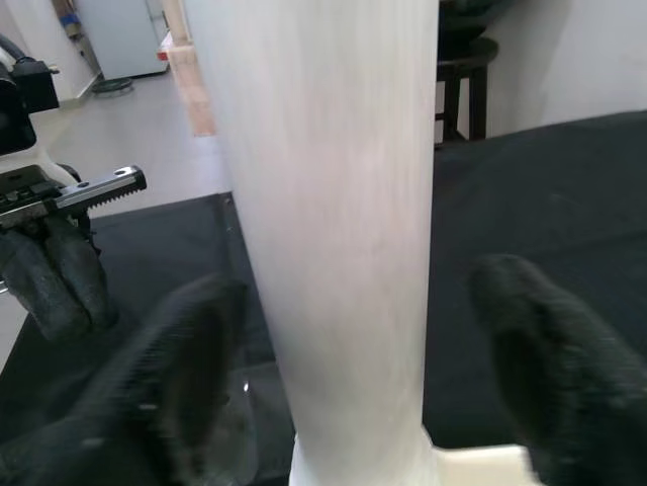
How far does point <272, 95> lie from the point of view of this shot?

approximately 6.2 cm

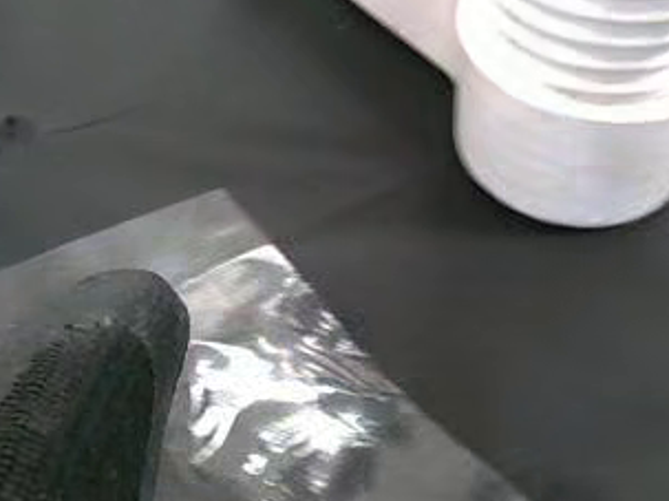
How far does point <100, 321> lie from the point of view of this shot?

approximately 8.3 cm

